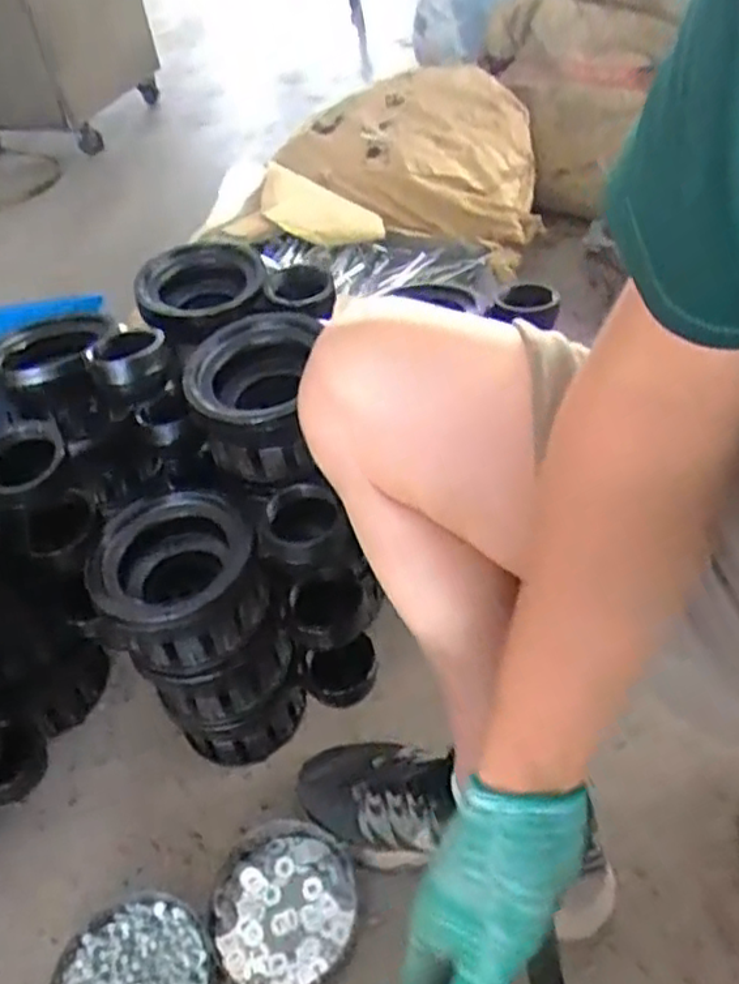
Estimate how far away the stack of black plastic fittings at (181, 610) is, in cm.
77.6
